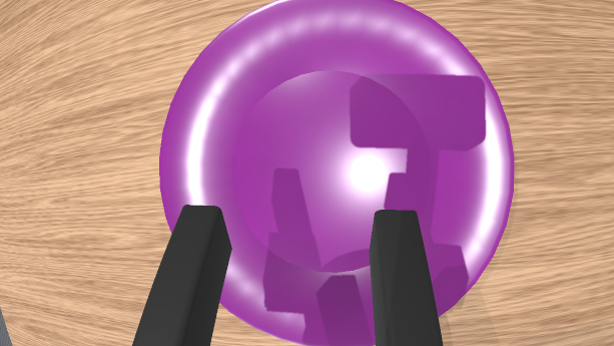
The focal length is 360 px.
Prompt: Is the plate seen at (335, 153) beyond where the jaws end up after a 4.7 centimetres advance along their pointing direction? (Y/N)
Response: Y

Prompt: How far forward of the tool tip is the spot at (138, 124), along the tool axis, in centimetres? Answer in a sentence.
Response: In the gripper's forward direction, the gap from the tips to the spot at (138, 124) measures 11.7 centimetres.

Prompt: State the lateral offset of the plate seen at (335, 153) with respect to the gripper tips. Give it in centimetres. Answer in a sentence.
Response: For the fingers to line up with the plate seen at (335, 153), the hand should shift 1.2 centimetres to the right.

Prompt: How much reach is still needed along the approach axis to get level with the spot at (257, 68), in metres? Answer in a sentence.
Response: The spot at (257, 68) lies ahead of the gripper tips, along the gripper axis, by 0.115 metres.

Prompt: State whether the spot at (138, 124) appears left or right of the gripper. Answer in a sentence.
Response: The lateral correction needed for the spot at (138, 124) is to the left.

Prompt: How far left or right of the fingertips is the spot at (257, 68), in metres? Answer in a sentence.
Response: The left/right displacement of the spot at (257, 68) relative to the tool tip is 0.033 metres to the left.

